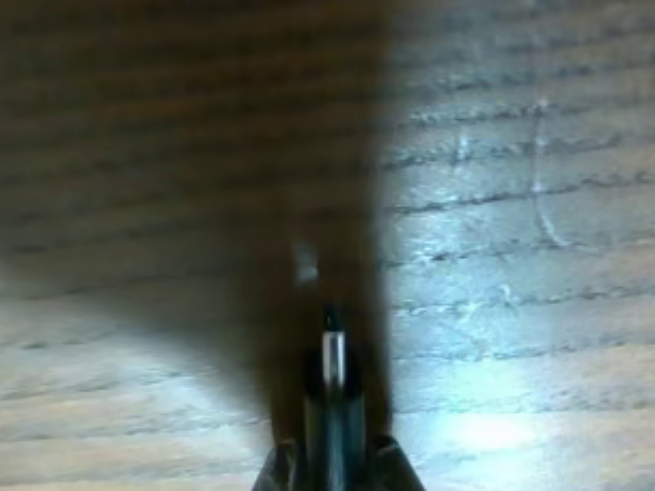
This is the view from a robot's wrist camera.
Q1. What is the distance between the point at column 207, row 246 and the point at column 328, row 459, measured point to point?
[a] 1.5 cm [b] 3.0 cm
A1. b

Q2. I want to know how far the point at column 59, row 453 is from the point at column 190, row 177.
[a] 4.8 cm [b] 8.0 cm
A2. a

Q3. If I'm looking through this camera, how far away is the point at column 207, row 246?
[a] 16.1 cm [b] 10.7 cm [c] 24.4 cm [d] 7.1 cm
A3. d

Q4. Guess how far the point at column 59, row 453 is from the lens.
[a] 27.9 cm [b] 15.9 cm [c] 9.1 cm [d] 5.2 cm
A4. c

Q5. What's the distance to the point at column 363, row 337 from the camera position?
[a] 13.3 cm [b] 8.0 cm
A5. b

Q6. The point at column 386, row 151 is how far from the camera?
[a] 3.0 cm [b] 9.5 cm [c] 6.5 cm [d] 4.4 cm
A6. c

